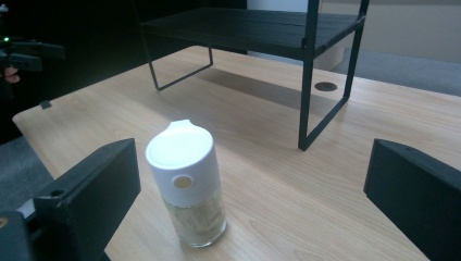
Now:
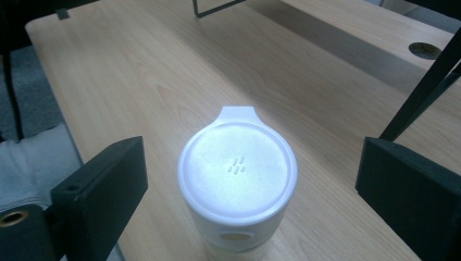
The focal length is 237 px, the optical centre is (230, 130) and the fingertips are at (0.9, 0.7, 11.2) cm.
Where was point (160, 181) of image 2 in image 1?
[139, 205]
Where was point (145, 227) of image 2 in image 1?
[129, 239]
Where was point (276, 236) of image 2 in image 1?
[231, 221]
